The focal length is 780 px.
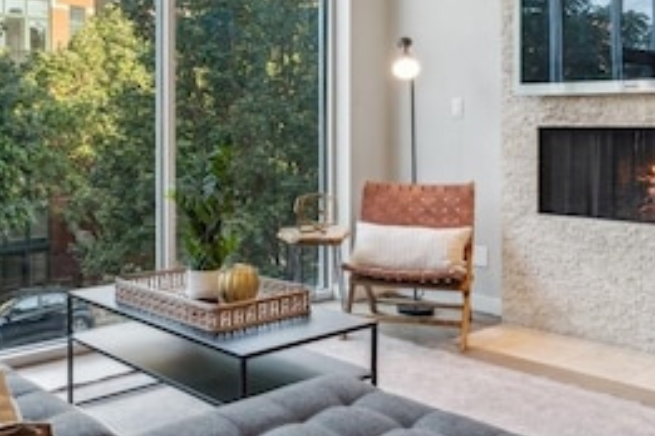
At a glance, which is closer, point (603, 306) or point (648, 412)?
point (648, 412)

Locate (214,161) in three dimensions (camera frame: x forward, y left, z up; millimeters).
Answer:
(2763, 405, 209)

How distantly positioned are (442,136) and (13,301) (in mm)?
2745

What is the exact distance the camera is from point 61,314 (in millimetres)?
3922

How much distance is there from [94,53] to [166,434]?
2596 millimetres

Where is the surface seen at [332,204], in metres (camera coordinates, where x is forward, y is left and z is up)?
(5.14, -0.03, 0.11)

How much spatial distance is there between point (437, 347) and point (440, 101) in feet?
5.41

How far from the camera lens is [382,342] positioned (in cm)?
427

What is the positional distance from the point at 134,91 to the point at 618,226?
2652 mm

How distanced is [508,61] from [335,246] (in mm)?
1525

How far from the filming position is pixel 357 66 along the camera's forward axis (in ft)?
16.7

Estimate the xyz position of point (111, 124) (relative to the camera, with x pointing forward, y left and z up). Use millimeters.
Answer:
(4013, 1130, 501)

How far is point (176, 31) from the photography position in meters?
4.19

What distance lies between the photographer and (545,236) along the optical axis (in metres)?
4.45

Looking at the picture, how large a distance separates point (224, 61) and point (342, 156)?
1.08 m

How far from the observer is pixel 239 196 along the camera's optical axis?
470 cm

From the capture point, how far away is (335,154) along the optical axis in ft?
17.0

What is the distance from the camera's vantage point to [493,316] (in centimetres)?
481

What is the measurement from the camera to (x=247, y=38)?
15.2ft
